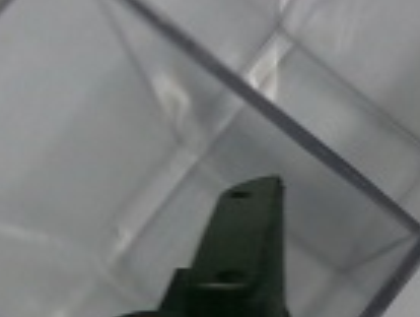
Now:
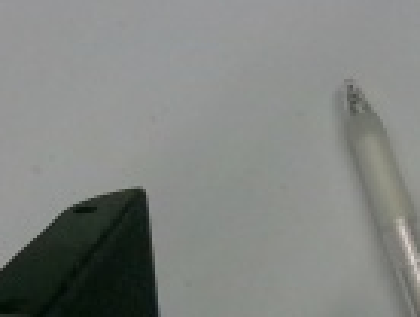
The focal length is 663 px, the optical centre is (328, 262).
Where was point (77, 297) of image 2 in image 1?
on the gripper
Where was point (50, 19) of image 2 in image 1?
out of view
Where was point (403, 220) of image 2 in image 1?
out of view
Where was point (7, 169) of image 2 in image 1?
out of view
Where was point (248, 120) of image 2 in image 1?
out of view
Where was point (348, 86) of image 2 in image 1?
out of view
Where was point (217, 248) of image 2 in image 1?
out of view
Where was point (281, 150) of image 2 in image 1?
out of view
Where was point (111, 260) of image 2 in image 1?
on the gripper
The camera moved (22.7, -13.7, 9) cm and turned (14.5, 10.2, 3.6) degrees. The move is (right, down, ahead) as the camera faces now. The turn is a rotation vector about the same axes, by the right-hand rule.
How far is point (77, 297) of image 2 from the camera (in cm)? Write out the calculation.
Match in image 1: it moves with the camera, so can't triangulate
Depth by eye ~ 7.9 cm
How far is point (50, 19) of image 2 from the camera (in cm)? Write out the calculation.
Match in image 1: out of view, so can't triangulate
Depth by eye ~ 22.6 cm
